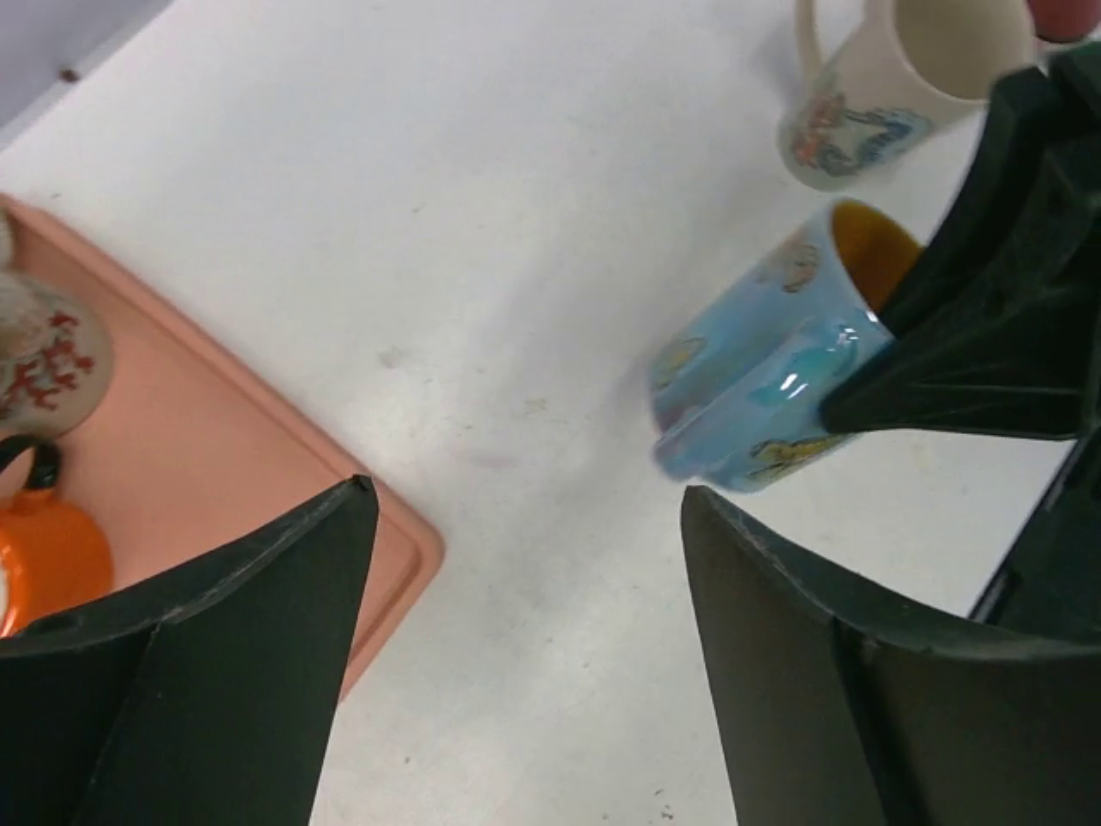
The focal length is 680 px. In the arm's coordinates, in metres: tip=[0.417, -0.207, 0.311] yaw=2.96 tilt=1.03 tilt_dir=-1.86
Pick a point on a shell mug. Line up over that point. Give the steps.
Shell mug: pixel (740, 386)
Where the gripper would land: (459, 505)
Gap right in the image ~ 0.083 m
Gap up in the image ~ 0.041 m
Image right, in the arm's axes = (cos(yaw), sin(yaw)) = (cos(2.96), sin(2.96)) = (-0.984, 0.181)
Image up, in the arm's axes = (-sin(yaw), cos(yaw)) = (-0.181, -0.984)
Move = gap right * image right + gap up * image up = 0.083 * (-0.984, 0.181) + 0.041 * (-0.181, -0.984) = (-0.089, -0.025) m
Goal = tip + move = (0.417, -0.207) + (-0.089, -0.025) = (0.328, -0.232) m
Length of the move = sqrt((-0.089)**2 + (-0.025)**2) = 0.092 m
Lined up already (within 0.02 m)? 0.092 >= 0.02, so no
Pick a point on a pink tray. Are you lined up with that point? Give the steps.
Pink tray: pixel (193, 455)
Where the gripper would land: (459, 505)
Gap right in the image ~ -0.158 m
Gap up in the image ~ 0.027 m
Image right, in the arm's axes = (cos(yaw), sin(yaw)) = (cos(2.96), sin(2.96)) = (-0.984, 0.181)
Image up, in the arm's axes = (-sin(yaw), cos(yaw)) = (-0.181, -0.984)
Move = gap right * image right + gap up * image up = -0.158 * (-0.984, 0.181) + 0.027 * (-0.181, -0.984) = (0.151, -0.055) m
Goal = tip + move = (0.417, -0.207) + (0.151, -0.055) = (0.568, -0.262) m
Length of the move = sqrt(0.151**2 + (-0.055)**2) = 0.161 m
Lined up (within 0.02 m)? 0.161 >= 0.02, so no
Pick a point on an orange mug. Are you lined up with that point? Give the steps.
Orange mug: pixel (55, 554)
Where the gripper would land: (459, 505)
Gap right in the image ~ -0.202 m
Gap up in the image ~ -0.028 m
Image right, in the arm's axes = (cos(yaw), sin(yaw)) = (cos(2.96), sin(2.96)) = (-0.984, 0.181)
Image up, in the arm's axes = (-sin(yaw), cos(yaw)) = (-0.181, -0.984)
Move = gap right * image right + gap up * image up = -0.202 * (-0.984, 0.181) + (-0.028) * (-0.181, -0.984) = (0.204, -0.009) m
Goal = tip + move = (0.417, -0.207) + (0.204, -0.009) = (0.621, -0.216) m
Length of the move = sqrt(0.204**2 + (-0.009)**2) = 0.204 m
Lined up (within 0.02 m)? 0.204 >= 0.02, so no
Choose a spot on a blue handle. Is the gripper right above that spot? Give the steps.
Blue handle: pixel (816, 353)
Where the gripper would land: (459, 505)
Gap right in the image ~ 0.105 m
Gap up in the image ~ 0.051 m
Image right, in the arm's axes = (cos(yaw), sin(yaw)) = (cos(2.96), sin(2.96)) = (-0.984, 0.181)
Image up, in the arm's axes = (-sin(yaw), cos(yaw)) = (-0.181, -0.984)
Move = gap right * image right + gap up * image up = 0.105 * (-0.984, 0.181) + 0.051 * (-0.181, -0.984) = (-0.113, -0.031) m
Goal = tip + move = (0.417, -0.207) + (-0.113, -0.031) = (0.304, -0.238) m
Length of the move = sqrt((-0.113)**2 + (-0.031)**2) = 0.117 m
Lined up (within 0.02 m)? 0.117 >= 0.02, so no
